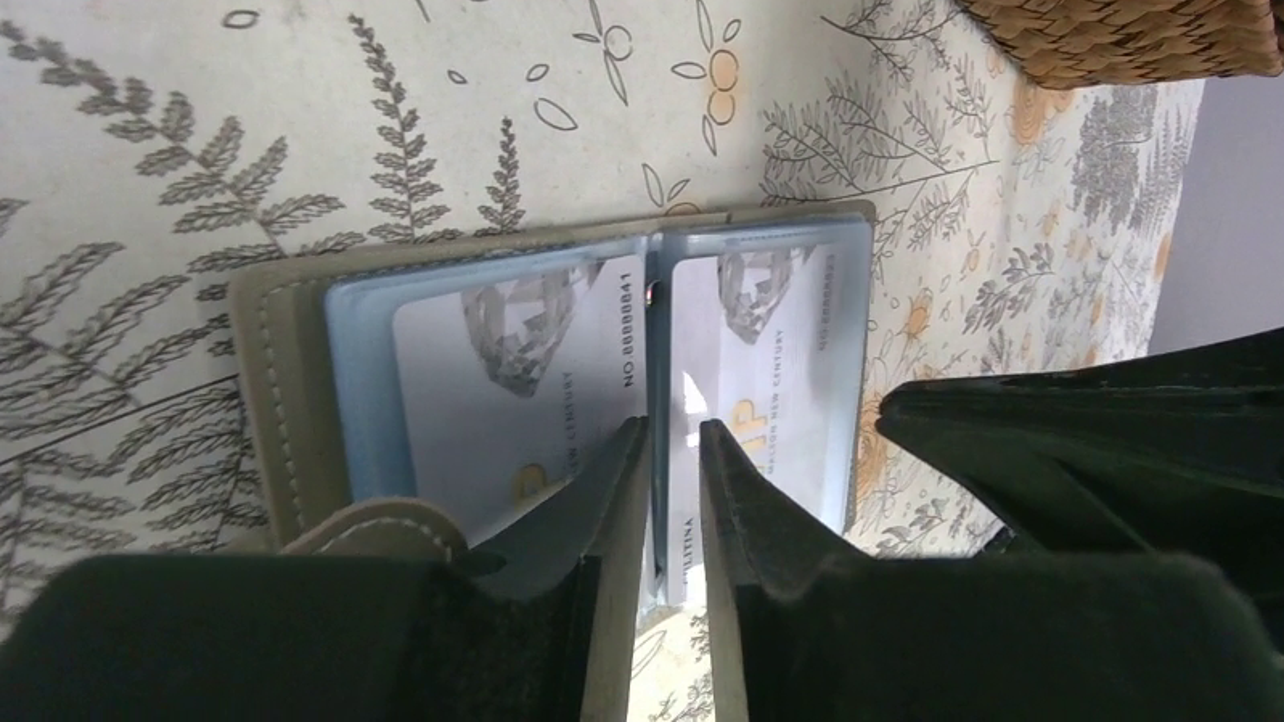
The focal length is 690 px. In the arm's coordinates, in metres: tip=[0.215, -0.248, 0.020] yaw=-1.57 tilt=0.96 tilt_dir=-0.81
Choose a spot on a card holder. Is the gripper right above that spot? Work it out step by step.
Card holder: at (270, 410)
Going straight down, the gripper lands at: (665, 426)
Error right in the image ≈ -0.072 m
Error up in the image ≈ 0.021 m
Image right, in the arm's axes = (cos(yaw), sin(yaw)) = (cos(-1.57), sin(-1.57)) = (0.001, -1.000)
Image up, in the arm's axes = (-sin(yaw), cos(yaw)) = (1.000, 0.001)
Move = error right × image right + error up × image up = -0.072 × (0.001, -1.000) + 0.021 × (1.000, 0.001) = (0.021, 0.072) m
New position = tip + move = (0.215, -0.248) + (0.021, 0.072) = (0.236, -0.176) m
Length of the move = √(0.021² + 0.072²) = 0.075 m
Lined up (within 0.02 m)? 0.075 ≥ 0.02, so no
